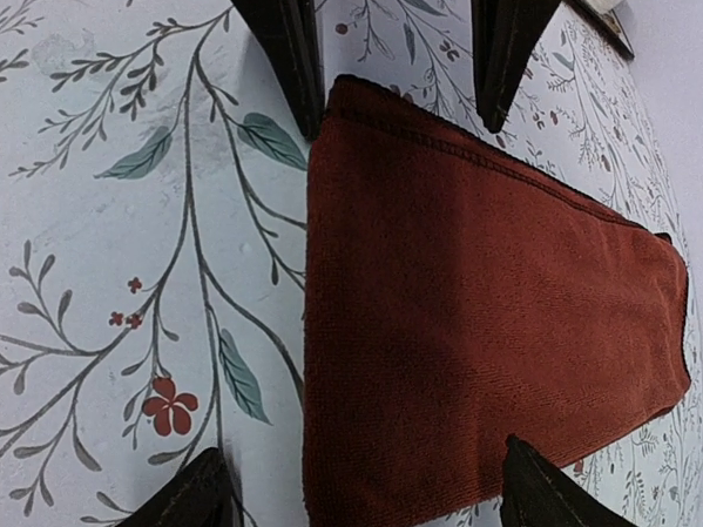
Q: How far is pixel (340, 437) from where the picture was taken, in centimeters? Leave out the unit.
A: 10.2
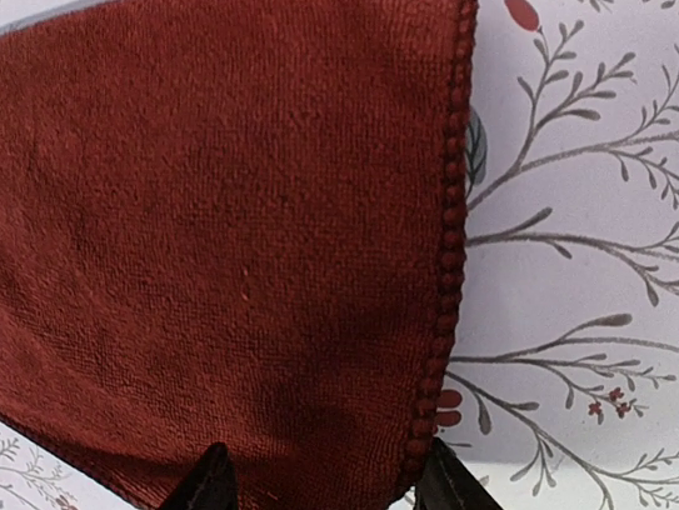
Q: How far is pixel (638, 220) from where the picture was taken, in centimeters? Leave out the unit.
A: 8.2
